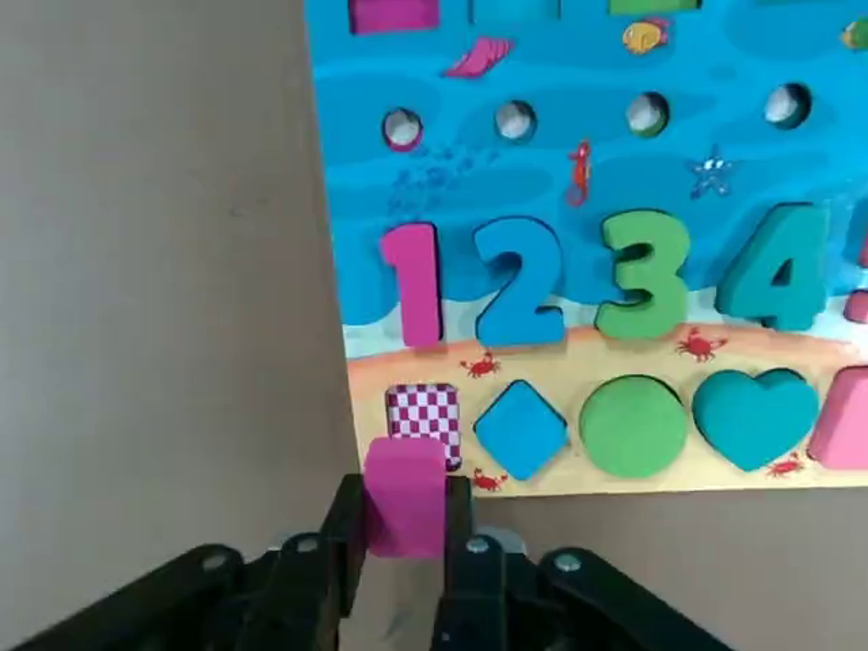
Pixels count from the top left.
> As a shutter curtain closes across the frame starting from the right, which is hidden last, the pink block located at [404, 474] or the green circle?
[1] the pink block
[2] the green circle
1
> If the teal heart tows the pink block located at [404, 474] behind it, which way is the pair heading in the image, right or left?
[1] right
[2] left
1
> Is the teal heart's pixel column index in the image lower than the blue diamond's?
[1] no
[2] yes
1
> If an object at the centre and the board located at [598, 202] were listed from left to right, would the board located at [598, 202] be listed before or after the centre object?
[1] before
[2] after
2
